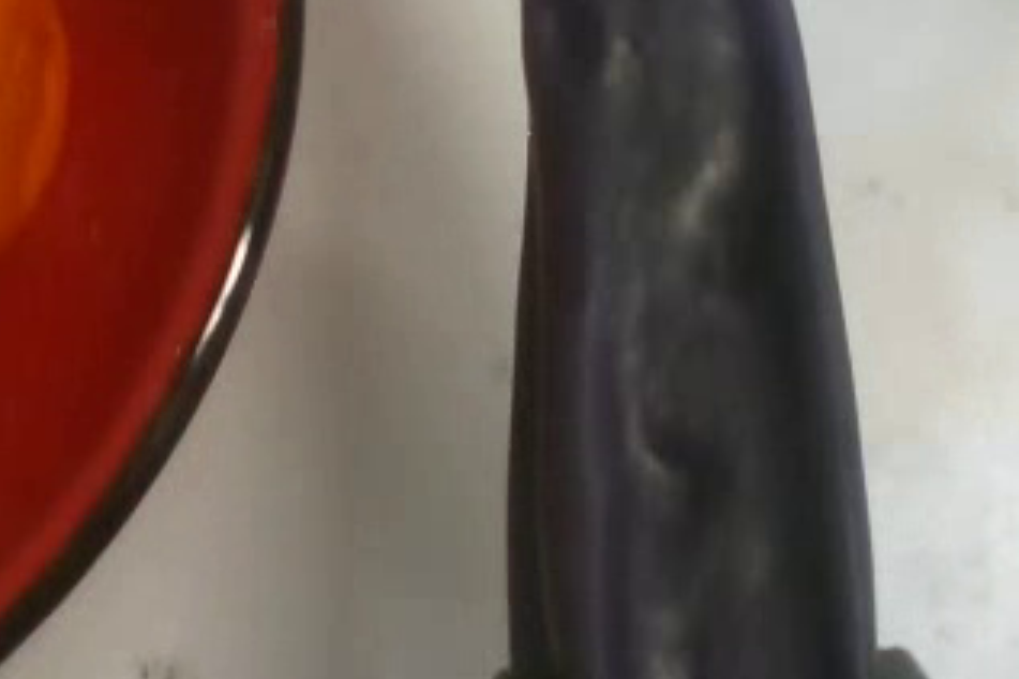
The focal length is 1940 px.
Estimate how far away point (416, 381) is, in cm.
27.1
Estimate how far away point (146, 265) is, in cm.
25.6
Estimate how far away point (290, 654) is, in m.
0.263
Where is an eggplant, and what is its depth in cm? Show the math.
Pixel: (692, 590)
Edge pixels: (516, 382), (846, 360)
Size in the image = √((846 − 516)² + (382 − 360)²) = 331 px
True size ≈ 2.9 cm
Depth = focal length × true size ÷ size in the image = 1940 × 2.9 ÷ 331 = 17.0 cm
